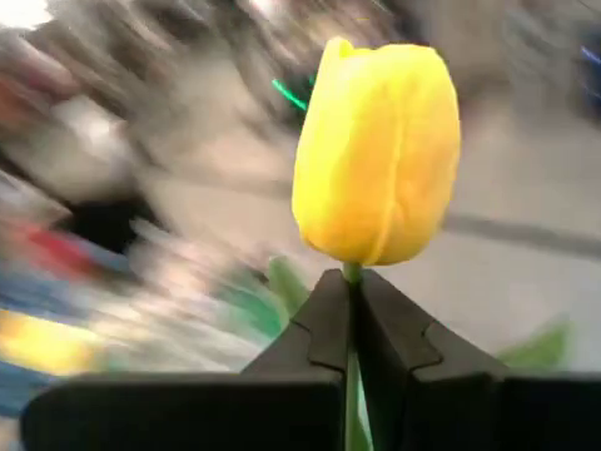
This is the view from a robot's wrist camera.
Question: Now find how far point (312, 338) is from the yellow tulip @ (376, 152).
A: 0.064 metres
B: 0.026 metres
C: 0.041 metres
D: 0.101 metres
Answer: C

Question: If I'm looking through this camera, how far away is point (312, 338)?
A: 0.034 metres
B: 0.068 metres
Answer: B

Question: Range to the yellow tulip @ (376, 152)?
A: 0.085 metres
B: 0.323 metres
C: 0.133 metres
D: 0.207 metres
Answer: A

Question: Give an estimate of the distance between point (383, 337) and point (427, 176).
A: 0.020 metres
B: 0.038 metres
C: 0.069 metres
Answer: B

